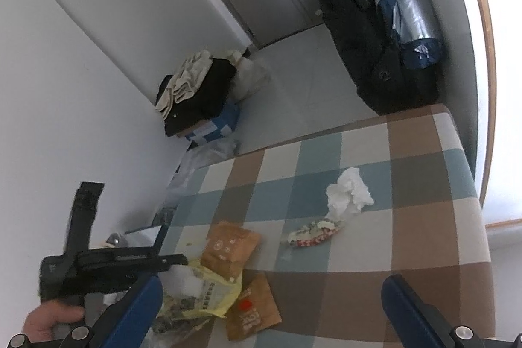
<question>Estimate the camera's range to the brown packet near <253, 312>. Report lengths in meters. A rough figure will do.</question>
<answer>0.25 m, roughly.</answer>
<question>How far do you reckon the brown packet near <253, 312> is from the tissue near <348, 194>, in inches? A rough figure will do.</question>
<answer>That's roughly 6 in.</answer>
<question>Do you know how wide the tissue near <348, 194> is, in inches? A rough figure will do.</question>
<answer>It measures about 2 in.</answer>
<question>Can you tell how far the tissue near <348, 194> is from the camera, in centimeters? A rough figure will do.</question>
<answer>It's roughly 26 cm from the lens.</answer>
